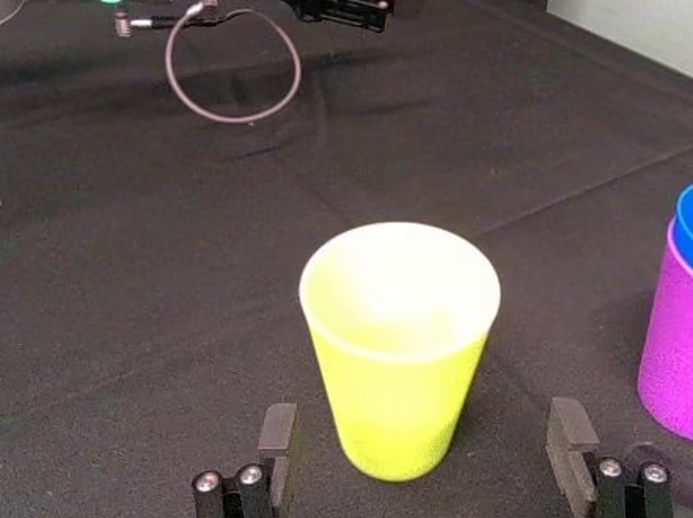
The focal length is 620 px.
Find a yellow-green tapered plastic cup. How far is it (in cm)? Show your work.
Pixel: (401, 297)
Edge pixels: (380, 223), (445, 452)
Apparent size = sqrt((445 - 380)**2 + (452 - 223)**2) = 238 px
Real size ~ 8.7 cm
Distance from the camera = focal length * real size / apparent size = 620 * 8.7 / 238 = 22.7 cm
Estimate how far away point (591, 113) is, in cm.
46.8
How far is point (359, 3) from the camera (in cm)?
36.5
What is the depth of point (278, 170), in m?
0.40
